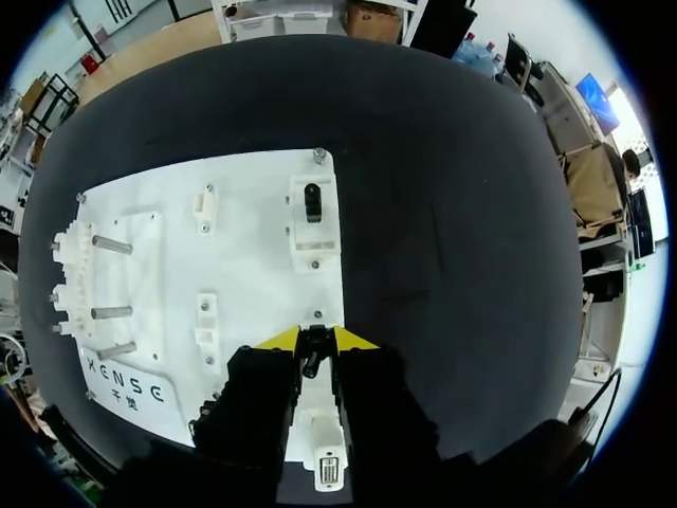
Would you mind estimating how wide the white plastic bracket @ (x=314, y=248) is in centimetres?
2.8
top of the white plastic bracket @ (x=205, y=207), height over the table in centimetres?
1.9
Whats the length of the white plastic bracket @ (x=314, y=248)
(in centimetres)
6.3
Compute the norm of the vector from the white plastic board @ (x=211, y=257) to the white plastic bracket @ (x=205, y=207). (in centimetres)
3.5
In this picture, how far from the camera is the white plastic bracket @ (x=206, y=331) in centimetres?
13.1
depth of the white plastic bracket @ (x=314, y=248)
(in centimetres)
12.8
